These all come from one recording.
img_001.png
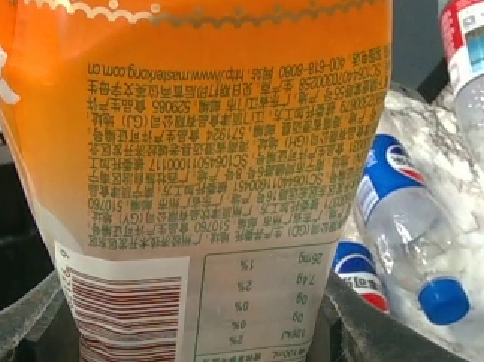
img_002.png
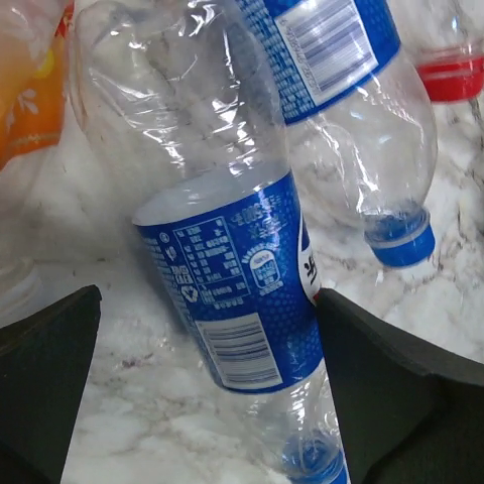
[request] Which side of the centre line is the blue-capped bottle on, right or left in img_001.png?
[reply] Right
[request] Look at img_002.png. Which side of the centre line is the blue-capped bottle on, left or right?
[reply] Right
